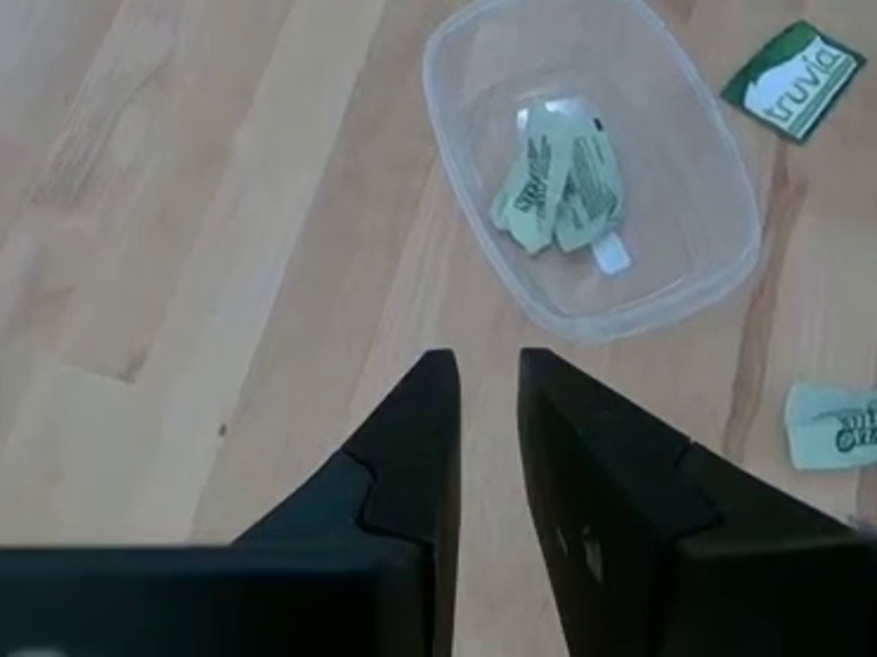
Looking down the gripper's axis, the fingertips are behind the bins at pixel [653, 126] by 23.1 cm.
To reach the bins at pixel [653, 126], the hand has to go right.
